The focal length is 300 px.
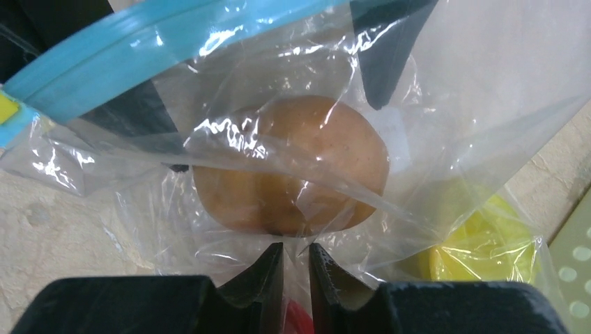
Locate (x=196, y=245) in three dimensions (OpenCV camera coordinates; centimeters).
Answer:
(-6.0, 4.3, 17.2)

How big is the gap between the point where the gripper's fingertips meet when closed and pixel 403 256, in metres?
0.07

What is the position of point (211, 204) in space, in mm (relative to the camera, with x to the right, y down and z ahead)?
(-38, 14, 127)

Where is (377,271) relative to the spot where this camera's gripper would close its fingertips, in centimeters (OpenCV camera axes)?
(4.8, 2.4, 3.3)

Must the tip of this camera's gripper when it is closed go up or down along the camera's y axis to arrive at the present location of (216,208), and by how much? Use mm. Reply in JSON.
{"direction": "up", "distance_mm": 20}

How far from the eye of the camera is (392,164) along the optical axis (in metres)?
0.18

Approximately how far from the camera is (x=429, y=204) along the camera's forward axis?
0.590 feet

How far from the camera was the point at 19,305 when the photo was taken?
6.62 inches

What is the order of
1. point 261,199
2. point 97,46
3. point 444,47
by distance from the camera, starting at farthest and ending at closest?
point 444,47 → point 261,199 → point 97,46

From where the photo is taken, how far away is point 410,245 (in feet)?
0.56

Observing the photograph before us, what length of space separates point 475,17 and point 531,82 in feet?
0.18

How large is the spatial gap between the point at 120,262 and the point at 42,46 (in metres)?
0.14

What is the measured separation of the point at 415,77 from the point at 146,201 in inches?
6.63

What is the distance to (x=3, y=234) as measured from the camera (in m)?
0.16

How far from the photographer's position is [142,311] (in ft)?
0.10

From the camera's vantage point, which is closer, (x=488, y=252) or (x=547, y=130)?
(x=488, y=252)

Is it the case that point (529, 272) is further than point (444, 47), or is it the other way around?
point (444, 47)

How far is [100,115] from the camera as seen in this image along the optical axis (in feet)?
0.29

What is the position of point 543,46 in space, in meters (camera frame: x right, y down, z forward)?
(0.146, -0.075, 0.180)

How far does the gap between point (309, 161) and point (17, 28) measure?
84mm

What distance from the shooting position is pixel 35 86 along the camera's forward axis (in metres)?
0.07

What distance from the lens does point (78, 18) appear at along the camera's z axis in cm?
8.2

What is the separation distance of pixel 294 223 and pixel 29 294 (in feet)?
0.54

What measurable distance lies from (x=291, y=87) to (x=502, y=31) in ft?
0.43

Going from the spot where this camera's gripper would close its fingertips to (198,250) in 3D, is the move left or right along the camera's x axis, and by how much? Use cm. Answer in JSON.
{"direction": "left", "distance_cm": 5.6}

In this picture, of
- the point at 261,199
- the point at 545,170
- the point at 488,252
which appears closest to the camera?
the point at 261,199

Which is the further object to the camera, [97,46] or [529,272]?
[529,272]
